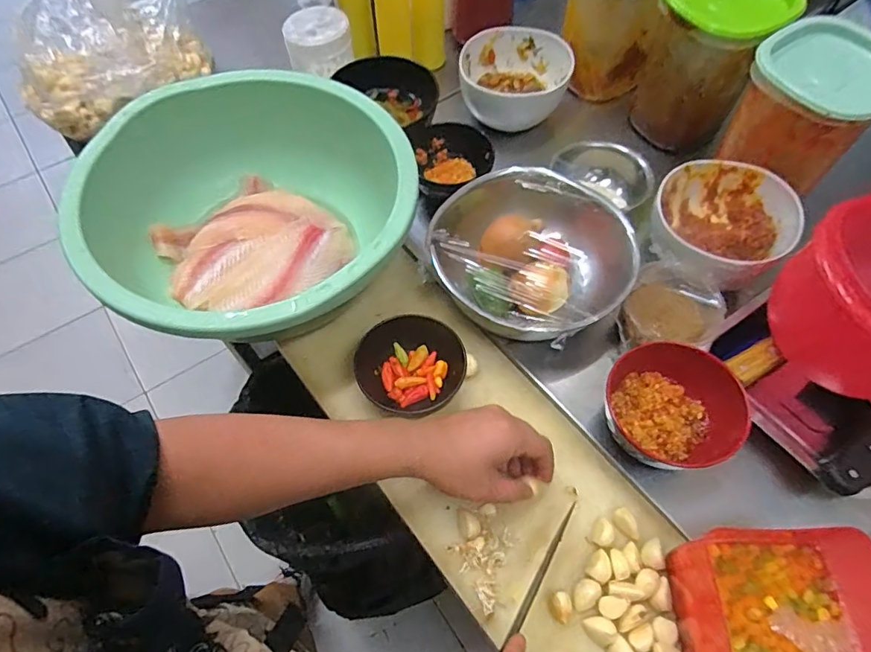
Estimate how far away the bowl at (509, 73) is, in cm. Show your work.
Edges: (458, 72), (573, 72)
Physical span ~ 16.2 cm
Span in pixels = 573 - 458 = 115 px
Focal length ~ 500 px
Depth = focal length * physical span / span in pixels = 500 * 16.2 / 115 = 70.4 cm
